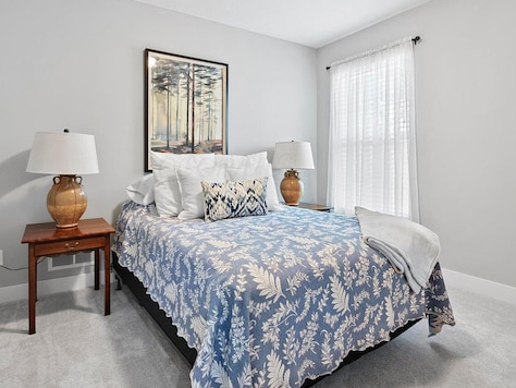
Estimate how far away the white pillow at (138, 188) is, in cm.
272.3
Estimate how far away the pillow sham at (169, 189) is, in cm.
249.8
